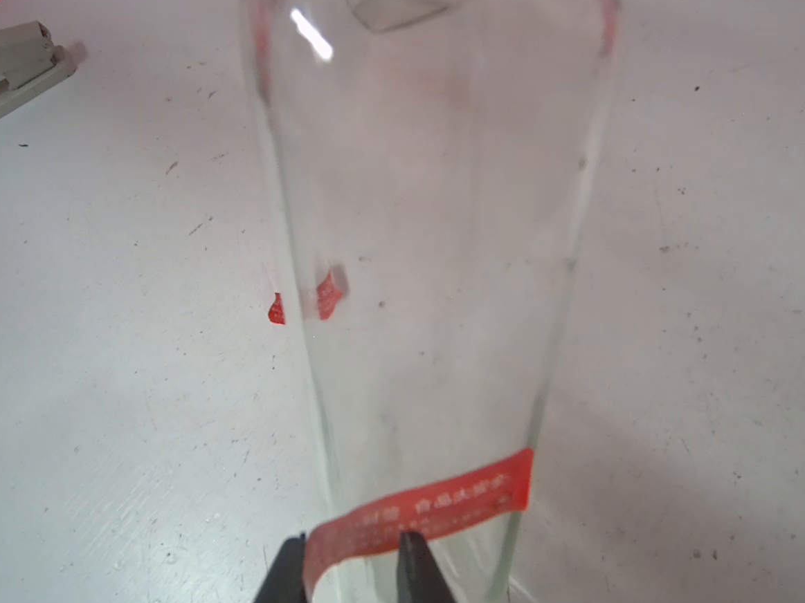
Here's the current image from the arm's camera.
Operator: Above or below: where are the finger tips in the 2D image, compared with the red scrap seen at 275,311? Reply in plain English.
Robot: The finger tips appear below the red scrap seen at 275,311 in the 2D image.
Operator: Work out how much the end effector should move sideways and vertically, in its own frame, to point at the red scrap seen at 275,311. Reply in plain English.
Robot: It's 4.7cm left and 3.7cm down.
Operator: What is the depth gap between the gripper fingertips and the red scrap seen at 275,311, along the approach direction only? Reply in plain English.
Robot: The red scrap seen at 275,311 is 16.6cm ahead.
